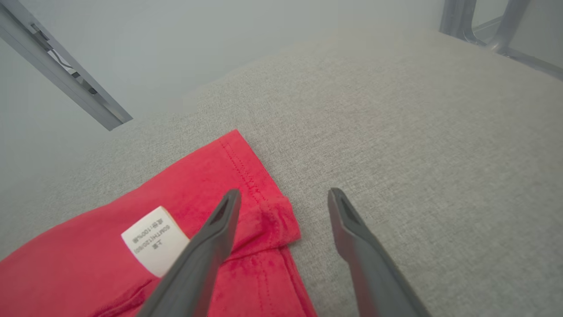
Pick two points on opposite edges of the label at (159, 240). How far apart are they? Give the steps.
Physical size ≈ 2.5 cm
Edges: (137, 258), (178, 226)
Size in the image = √((178 - 137)² + (258 - 226)²) = 52 px
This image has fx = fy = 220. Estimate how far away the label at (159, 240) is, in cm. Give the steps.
Depth = focal length · physical size / size in the image = 220 · 2.5 / 52 = 10.6 cm
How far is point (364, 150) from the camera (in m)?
0.152
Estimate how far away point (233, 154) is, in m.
0.166
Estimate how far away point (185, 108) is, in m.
0.265
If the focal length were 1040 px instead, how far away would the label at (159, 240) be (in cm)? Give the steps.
Depth = focal length · physical size / size in the image = 1040 · 2.5 / 52 = 50.0 cm
